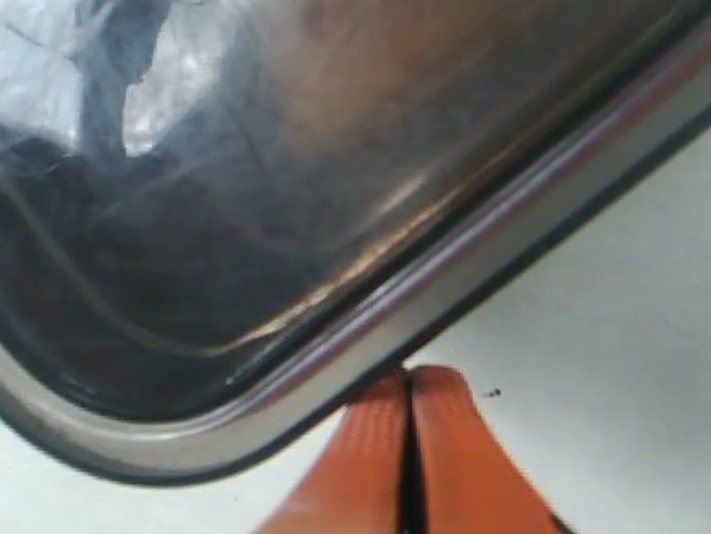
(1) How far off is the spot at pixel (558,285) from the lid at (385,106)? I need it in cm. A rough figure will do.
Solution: 6 cm
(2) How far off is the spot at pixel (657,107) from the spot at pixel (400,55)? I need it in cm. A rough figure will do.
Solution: 8 cm
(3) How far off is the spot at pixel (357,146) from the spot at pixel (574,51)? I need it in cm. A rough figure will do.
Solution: 5 cm
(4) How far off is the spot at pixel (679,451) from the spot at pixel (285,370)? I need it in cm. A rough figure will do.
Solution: 10 cm
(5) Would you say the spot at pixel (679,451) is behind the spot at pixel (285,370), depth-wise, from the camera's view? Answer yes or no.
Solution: Yes
